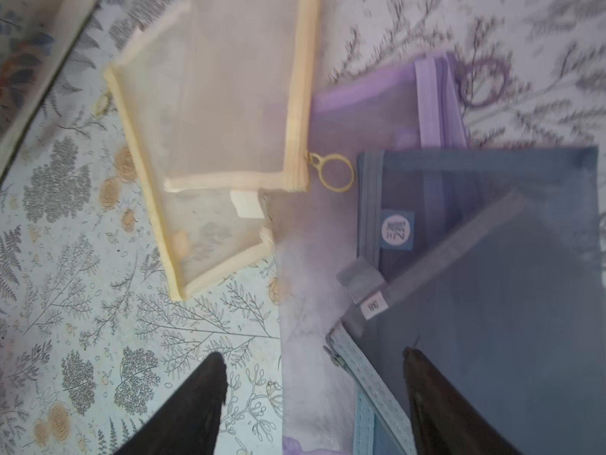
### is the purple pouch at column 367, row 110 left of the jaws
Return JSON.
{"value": false}

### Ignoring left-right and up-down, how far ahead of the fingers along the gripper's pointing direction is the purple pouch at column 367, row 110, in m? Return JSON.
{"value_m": 0.130}

